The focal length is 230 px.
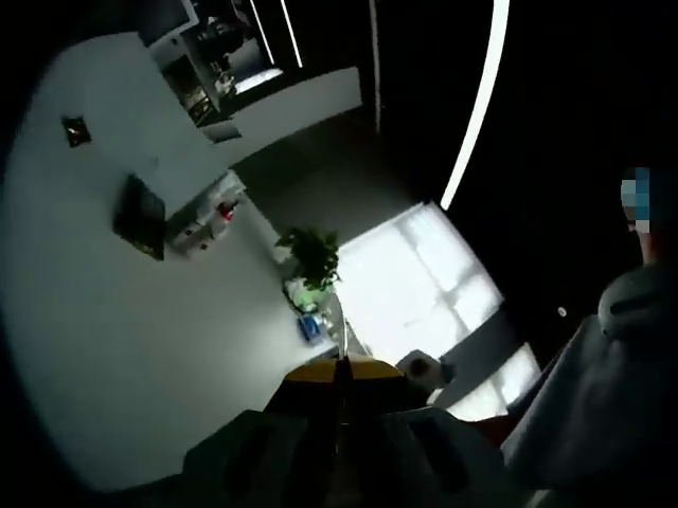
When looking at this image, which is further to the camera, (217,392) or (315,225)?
(315,225)

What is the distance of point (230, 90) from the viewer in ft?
8.449

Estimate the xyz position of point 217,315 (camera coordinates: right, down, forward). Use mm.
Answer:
(-259, 129, 401)

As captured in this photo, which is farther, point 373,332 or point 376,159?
point 376,159

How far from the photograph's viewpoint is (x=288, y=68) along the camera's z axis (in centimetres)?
416.6

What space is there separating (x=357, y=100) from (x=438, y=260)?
2540 millimetres

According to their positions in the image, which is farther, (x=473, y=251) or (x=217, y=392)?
(x=473, y=251)

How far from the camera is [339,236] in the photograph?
111.56 inches

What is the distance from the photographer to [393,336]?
240.1 cm

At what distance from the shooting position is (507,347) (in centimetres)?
211.4

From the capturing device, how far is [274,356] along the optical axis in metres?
0.554

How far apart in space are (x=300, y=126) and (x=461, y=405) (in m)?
4.191

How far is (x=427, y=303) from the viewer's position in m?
2.497

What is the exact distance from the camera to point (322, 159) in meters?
3.296

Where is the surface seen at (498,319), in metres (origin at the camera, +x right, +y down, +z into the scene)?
(1.973, 0.832, 2.269)

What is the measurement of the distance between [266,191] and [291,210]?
571mm

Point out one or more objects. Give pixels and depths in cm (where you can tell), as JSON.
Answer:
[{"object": "dark booklet", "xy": [140, 217]}, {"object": "potted plant", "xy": [313, 256], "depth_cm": 120.0}]

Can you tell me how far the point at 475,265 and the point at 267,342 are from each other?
9.221ft
